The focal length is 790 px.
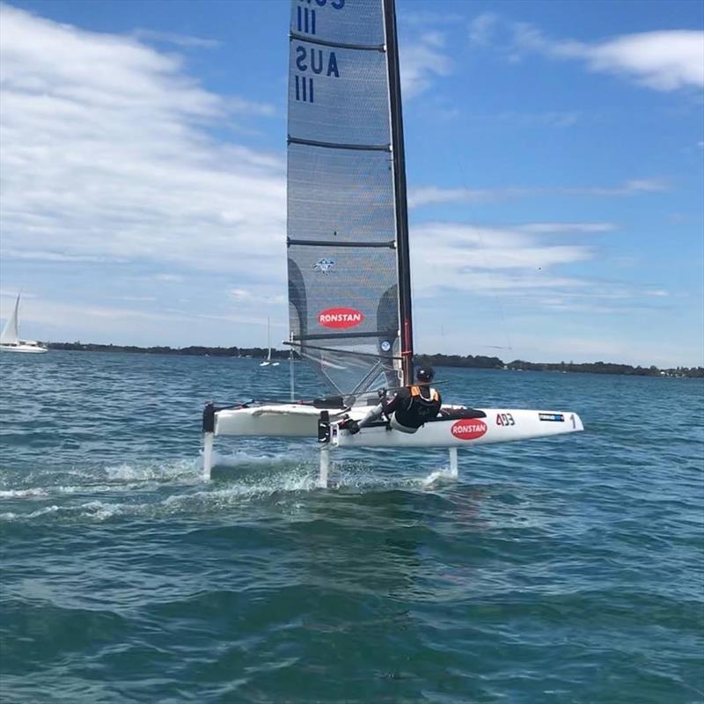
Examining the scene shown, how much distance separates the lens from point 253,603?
20.5 ft

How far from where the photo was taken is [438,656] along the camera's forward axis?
546 centimetres

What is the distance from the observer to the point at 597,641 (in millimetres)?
5902

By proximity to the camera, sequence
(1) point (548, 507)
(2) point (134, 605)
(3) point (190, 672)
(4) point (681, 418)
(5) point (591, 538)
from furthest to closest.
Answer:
(4) point (681, 418), (1) point (548, 507), (5) point (591, 538), (2) point (134, 605), (3) point (190, 672)

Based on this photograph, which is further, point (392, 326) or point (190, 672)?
point (392, 326)

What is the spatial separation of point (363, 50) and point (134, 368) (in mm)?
58081

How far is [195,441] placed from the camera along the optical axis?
51.1ft

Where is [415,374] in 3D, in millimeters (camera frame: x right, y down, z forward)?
(941, 331, 11719)

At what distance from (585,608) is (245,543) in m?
3.30

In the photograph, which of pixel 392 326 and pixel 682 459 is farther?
pixel 682 459

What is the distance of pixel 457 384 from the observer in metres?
58.0

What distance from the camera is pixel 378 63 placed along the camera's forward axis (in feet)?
38.0

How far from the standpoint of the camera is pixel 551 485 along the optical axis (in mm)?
12500

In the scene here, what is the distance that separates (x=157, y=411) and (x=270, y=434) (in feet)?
38.7

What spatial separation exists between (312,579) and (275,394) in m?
26.3

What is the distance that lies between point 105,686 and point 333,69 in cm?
917

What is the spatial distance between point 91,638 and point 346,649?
5.69ft

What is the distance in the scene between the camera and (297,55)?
1141 centimetres

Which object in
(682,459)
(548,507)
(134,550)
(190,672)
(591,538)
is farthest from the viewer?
(682,459)

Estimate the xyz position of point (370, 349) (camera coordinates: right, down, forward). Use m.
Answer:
(0.29, -0.03, 12.02)

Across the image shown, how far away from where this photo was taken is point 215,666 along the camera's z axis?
5.07 m

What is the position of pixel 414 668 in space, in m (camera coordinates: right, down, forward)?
(0.42, 2.10, 5.29)

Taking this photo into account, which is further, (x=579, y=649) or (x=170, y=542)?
(x=170, y=542)
